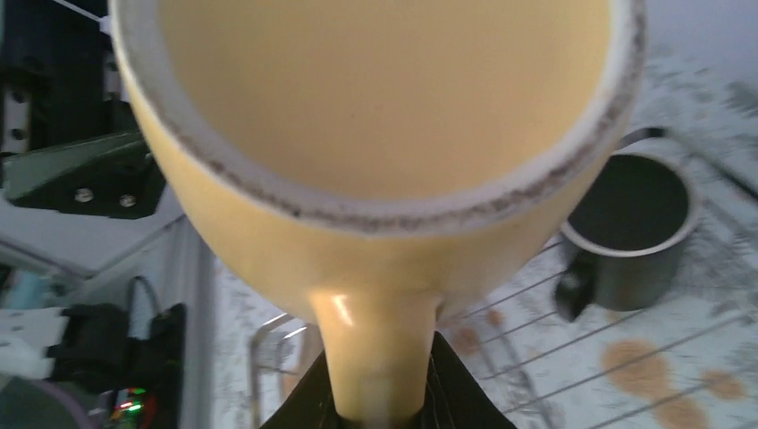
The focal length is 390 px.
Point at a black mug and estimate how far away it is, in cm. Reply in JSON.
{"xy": [627, 228], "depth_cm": 24.1}
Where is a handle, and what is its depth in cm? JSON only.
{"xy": [575, 288], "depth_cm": 26.1}
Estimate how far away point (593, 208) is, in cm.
25.7
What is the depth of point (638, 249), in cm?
23.2
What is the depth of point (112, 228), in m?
0.72
